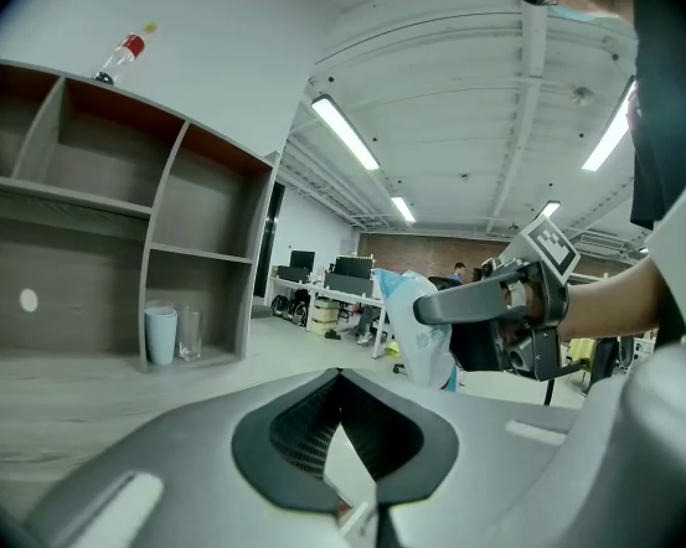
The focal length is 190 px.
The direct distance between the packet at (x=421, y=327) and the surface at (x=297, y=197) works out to 4.246 m.
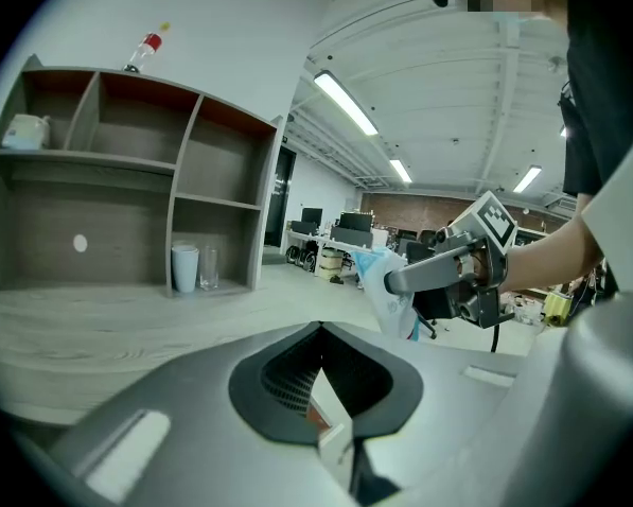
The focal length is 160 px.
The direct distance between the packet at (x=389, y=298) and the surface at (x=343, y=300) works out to 2.168 m.
